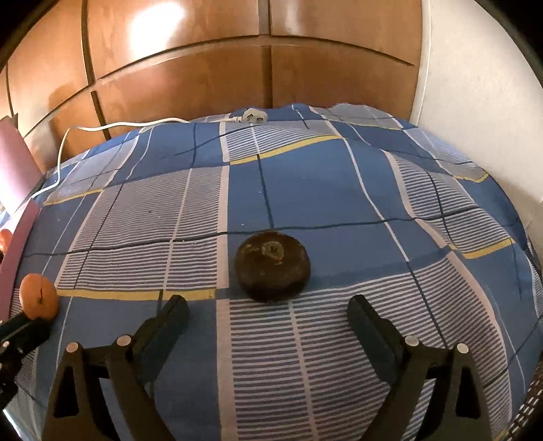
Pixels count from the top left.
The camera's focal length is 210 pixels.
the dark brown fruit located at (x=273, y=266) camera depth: 0.106 meters
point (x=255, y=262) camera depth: 0.109 meters
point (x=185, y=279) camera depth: 0.125 meters
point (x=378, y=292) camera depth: 0.114 meters
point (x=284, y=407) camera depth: 0.072 meters
